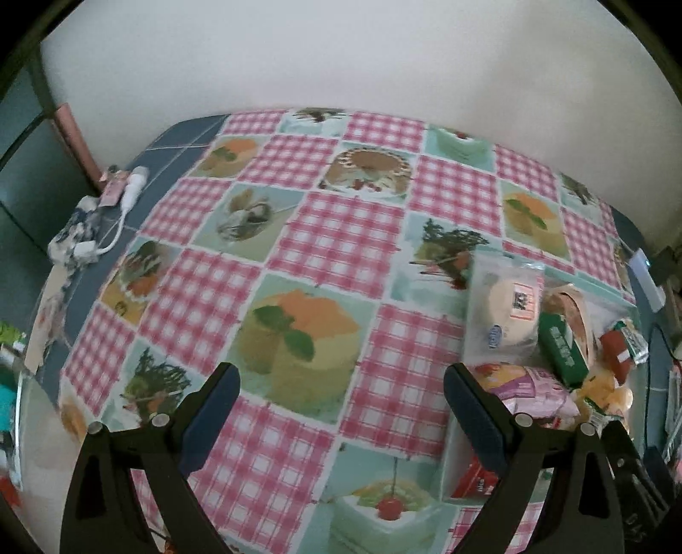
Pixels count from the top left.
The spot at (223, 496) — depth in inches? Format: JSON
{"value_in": 6.0}
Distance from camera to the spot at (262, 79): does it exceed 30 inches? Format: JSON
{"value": false}
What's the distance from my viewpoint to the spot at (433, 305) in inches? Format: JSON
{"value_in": 9.1}
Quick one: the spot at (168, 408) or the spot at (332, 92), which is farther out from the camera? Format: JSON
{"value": "spot at (332, 92)"}
